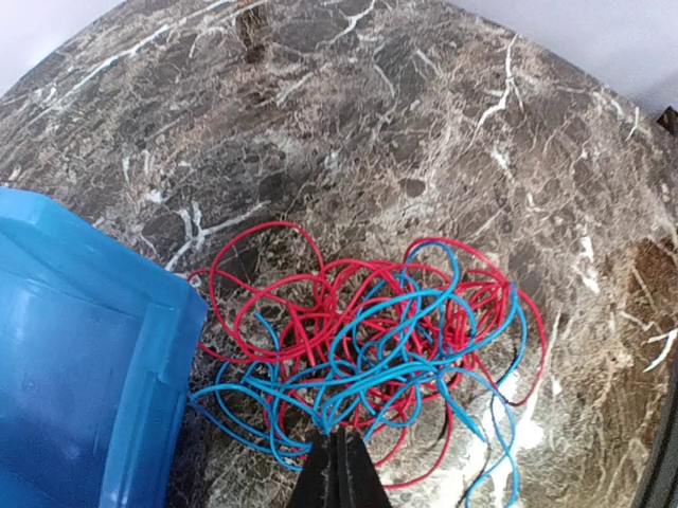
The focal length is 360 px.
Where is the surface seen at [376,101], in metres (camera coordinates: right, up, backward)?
(0.035, 0.118, -0.259)

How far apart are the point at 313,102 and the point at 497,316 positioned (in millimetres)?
196

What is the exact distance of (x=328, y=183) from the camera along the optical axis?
225 mm

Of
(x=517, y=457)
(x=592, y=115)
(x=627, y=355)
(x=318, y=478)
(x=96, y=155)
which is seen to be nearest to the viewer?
(x=318, y=478)

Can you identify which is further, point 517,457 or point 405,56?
point 405,56

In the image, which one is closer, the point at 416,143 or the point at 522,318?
the point at 522,318

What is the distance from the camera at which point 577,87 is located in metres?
0.29

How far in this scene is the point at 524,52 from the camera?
310mm

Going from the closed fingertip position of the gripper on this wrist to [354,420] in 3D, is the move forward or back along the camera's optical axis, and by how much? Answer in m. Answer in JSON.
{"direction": "forward", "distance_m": 0.064}

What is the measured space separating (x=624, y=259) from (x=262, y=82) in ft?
1.03

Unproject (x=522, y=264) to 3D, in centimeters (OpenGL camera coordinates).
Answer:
(12.0, -0.5, -20.5)

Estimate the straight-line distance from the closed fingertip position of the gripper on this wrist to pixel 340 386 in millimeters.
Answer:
80

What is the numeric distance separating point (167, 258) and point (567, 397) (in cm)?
25.0

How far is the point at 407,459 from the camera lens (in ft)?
0.52

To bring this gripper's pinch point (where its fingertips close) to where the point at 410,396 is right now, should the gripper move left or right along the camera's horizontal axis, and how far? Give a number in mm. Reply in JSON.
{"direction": "right", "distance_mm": 35}

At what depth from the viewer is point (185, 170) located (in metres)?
0.23

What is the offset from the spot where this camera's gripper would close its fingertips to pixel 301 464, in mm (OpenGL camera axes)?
(-17, -48, -66)

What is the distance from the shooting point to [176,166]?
23.0cm

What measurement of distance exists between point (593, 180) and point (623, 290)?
0.311 ft

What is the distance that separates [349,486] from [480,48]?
1.248 ft

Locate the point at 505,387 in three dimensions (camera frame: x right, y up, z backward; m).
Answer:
(0.096, -0.072, -0.174)

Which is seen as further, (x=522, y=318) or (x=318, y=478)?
(x=522, y=318)

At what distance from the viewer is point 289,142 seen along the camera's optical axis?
23.9 cm

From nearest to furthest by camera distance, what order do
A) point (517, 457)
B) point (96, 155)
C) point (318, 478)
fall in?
1. point (318, 478)
2. point (517, 457)
3. point (96, 155)

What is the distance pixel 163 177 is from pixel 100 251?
5.37 inches

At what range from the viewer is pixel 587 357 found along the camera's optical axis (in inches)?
7.09

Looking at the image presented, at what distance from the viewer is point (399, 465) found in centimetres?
15.8
